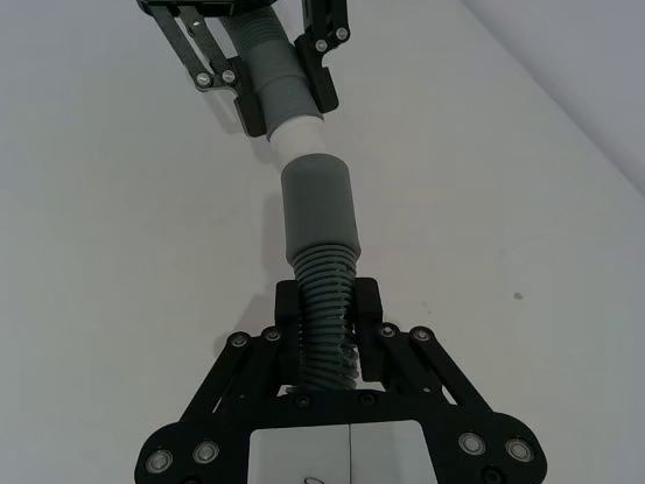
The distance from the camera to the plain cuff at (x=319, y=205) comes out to 6.8in.
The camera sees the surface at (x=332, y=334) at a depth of 6.3in.
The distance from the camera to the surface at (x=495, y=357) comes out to 9.9in.
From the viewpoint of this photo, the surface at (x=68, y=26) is 12.2in away.
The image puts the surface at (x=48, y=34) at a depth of 11.9in.
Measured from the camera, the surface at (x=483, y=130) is 13.1in away.
